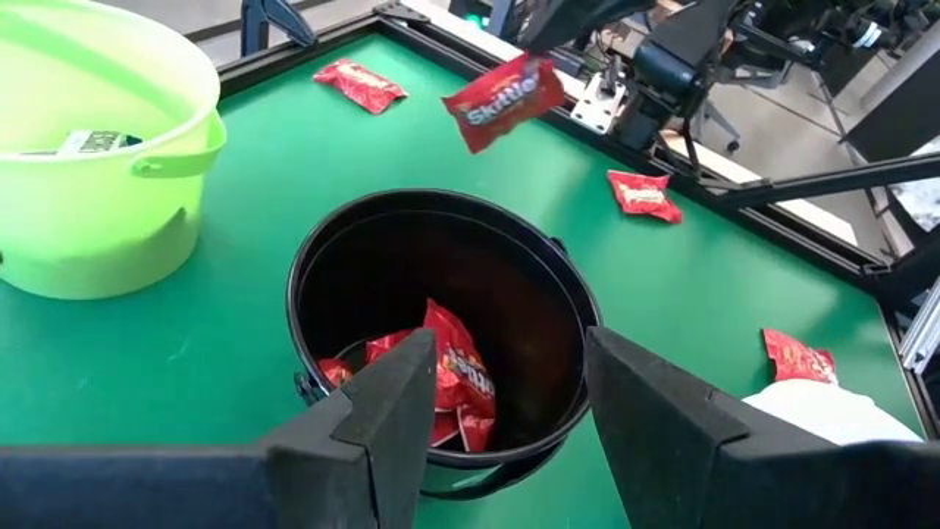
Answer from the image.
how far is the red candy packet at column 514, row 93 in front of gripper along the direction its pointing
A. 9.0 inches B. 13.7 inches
A.
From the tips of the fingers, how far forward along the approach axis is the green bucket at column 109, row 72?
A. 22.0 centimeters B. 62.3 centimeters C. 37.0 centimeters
A.
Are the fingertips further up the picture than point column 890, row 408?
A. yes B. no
A.
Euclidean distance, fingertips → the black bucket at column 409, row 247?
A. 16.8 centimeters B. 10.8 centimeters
A.
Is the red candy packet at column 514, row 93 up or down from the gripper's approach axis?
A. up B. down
A.
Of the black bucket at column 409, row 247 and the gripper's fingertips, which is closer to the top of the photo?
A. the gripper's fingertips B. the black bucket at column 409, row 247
B.
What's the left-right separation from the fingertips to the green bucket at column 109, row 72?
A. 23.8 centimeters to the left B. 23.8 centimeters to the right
A.
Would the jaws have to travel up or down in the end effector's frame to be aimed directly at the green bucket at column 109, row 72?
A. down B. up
B.
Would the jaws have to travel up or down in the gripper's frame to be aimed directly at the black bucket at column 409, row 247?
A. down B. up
A.
